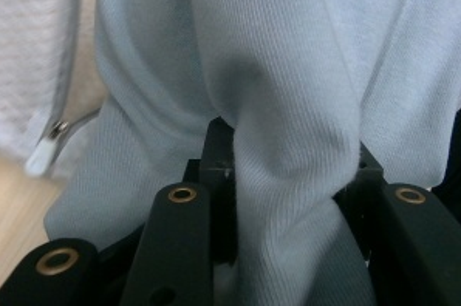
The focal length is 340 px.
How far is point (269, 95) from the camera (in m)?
0.08
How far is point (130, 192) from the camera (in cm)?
12.6
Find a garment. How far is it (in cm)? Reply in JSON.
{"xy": [297, 34], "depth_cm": 7.5}
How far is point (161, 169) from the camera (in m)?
0.13
